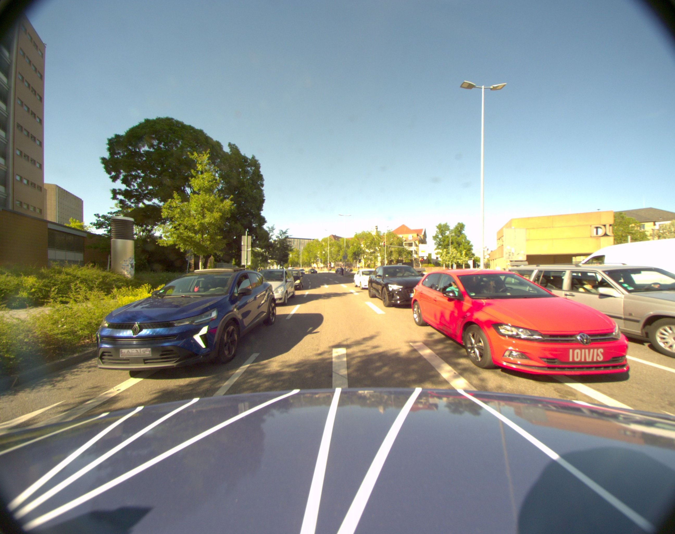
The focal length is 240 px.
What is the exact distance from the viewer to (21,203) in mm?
34006

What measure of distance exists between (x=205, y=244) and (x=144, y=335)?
798cm

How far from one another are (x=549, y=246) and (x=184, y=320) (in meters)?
37.7

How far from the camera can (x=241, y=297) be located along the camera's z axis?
4.60 meters

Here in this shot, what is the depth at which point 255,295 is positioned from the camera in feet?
18.7

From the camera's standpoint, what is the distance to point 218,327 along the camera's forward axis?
3.71 meters

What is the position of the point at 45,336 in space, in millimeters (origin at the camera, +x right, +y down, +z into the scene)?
(-4979, 1138, 4026)

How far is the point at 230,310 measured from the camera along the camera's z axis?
4.51 metres

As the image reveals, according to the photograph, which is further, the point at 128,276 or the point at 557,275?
the point at 128,276

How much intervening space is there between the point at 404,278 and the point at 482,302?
5197 mm

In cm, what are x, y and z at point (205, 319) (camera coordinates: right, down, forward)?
(-204, 75, 362)

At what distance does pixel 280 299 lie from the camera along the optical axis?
31.9 ft

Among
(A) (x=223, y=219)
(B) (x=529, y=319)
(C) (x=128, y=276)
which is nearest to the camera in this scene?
(B) (x=529, y=319)

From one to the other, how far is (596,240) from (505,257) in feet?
85.6

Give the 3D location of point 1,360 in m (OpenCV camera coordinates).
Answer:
(-4.88, 1.30, 3.43)

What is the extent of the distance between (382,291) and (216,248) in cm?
716

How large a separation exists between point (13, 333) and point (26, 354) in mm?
788

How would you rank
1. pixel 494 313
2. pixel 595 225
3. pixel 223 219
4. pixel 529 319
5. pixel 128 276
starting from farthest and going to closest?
pixel 595 225 → pixel 128 276 → pixel 223 219 → pixel 494 313 → pixel 529 319

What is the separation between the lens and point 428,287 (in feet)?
19.5

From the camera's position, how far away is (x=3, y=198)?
3078 centimetres

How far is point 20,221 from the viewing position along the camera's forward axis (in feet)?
49.9

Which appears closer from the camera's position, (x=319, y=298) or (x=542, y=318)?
(x=542, y=318)
